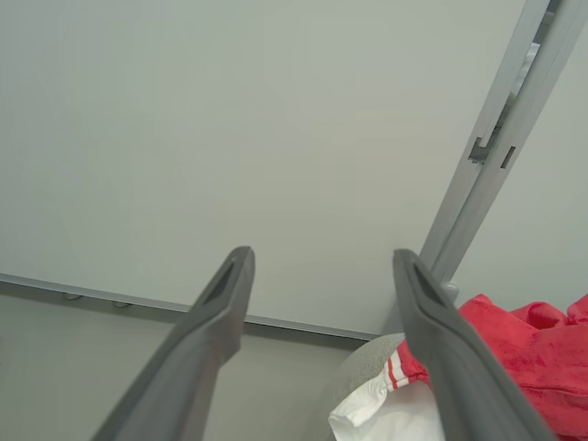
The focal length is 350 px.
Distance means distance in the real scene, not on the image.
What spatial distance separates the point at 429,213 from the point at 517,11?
11.67 inches

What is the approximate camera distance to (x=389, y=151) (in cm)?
51.9

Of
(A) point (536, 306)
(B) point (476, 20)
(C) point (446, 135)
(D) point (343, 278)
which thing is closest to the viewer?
(A) point (536, 306)

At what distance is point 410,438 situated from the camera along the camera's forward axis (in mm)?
256

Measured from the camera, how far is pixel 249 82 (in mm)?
484

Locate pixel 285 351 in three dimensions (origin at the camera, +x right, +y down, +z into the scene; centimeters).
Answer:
(-1.7, 27.4, 71.8)

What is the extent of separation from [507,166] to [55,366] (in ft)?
2.711

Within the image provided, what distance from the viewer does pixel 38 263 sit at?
65.2 cm

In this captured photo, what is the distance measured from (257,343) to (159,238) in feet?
0.975

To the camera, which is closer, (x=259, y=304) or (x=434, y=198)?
(x=434, y=198)

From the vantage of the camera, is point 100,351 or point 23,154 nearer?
point 23,154

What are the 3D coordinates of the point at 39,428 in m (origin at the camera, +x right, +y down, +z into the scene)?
(-0.386, 0.316, 0.518)

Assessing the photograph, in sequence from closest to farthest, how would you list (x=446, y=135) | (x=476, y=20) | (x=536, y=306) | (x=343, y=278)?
(x=536, y=306) < (x=476, y=20) < (x=446, y=135) < (x=343, y=278)

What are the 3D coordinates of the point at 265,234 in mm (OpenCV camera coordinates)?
(-48, 25, 597)

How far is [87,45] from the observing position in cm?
47.1

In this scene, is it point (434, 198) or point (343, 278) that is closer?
point (434, 198)

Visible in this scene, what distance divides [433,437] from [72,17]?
614 mm

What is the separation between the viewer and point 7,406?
0.537m

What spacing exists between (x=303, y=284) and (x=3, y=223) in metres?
0.539

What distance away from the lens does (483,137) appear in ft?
1.647

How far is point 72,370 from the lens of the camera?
0.608 m

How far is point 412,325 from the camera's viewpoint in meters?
0.086

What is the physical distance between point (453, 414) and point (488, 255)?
613 millimetres
